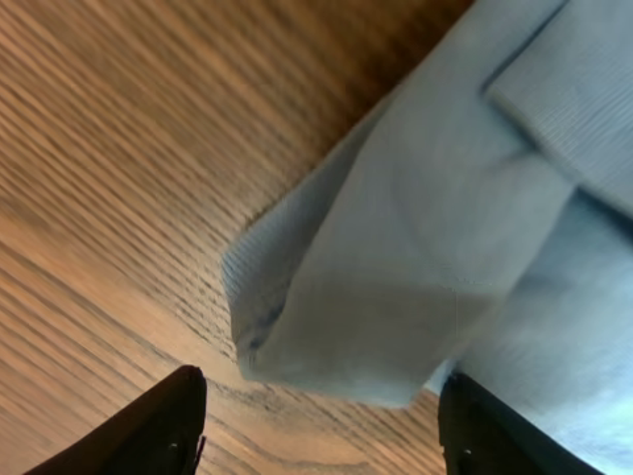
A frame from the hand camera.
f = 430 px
Looking through the camera, point <86, 288> is about 126mm away.
Measured in 3D, the distance from point <203, 27> to point <321, 218> is 49mm.
Straight-line distance, point <118, 455> to point <467, 381>: 63mm.
The actual distance between point <613, 217> and point <538, 354> is close to 36mm.
Ranking point <118, 455> and point <613, 217> by depth, the farther comes out as point <613, 217>.
From the lens, point <538, 354> is about 100mm away.
